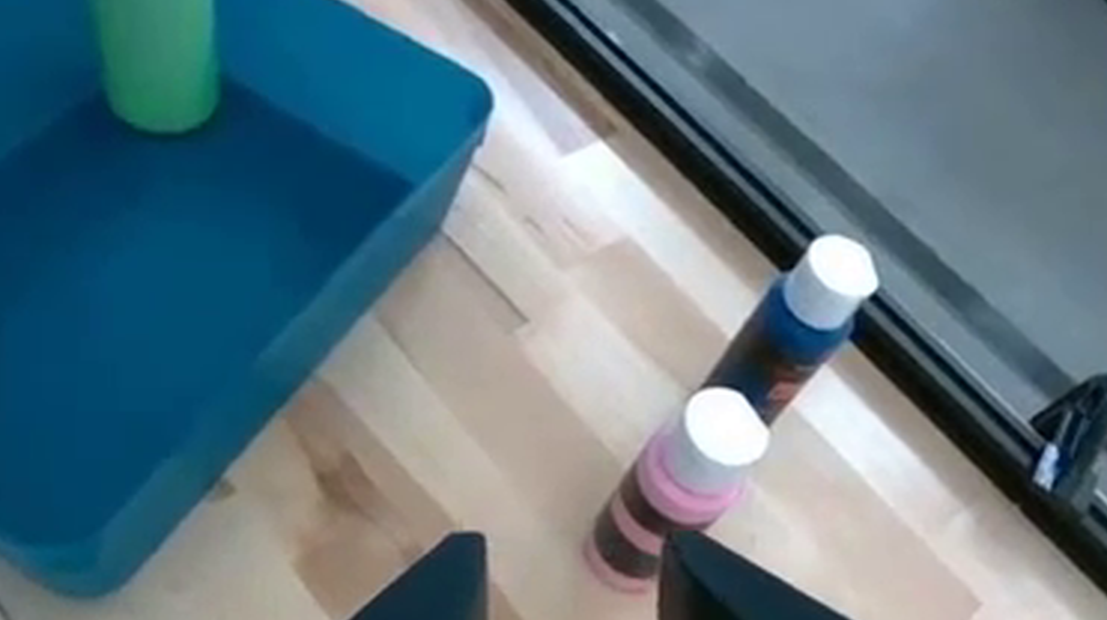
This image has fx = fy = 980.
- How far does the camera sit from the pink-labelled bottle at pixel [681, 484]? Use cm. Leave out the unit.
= 30
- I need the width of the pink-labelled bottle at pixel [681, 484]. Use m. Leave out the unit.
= 0.03
